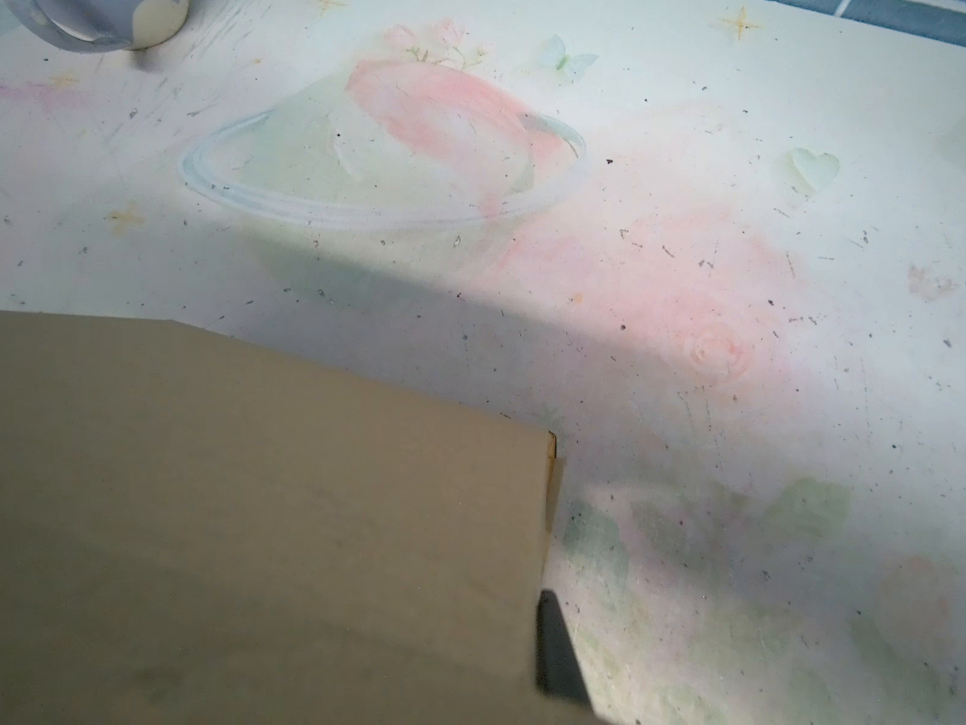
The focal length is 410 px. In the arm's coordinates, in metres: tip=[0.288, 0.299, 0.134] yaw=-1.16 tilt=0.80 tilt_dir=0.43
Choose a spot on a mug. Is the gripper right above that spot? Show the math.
Mug: at (124, 23)
Going straight down, the gripper lands at: (527, 568)
Error right in the picture ≈ -0.277 m
Error up in the picture ≈ 0.330 m
Picture right, in the arm's axes = (cos(yaw), sin(yaw)) = (cos(-1.16), sin(-1.16)) = (0.399, -0.917)
Picture up, in the arm's axes = (-sin(yaw), cos(yaw)) = (0.917, 0.399)
Move = error right · picture right + error up · picture up = -0.277 · (0.399, -0.917) + 0.330 · (0.917, 0.399) = (0.192, 0.386) m
Goal = tip + move = (0.288, 0.299) + (0.192, 0.386) = (0.480, 0.685) m
Distance to move = √(0.192² + 0.386²) = 0.431 m
Lined up (within 0.02 m)? 0.431 ≥ 0.02, so no
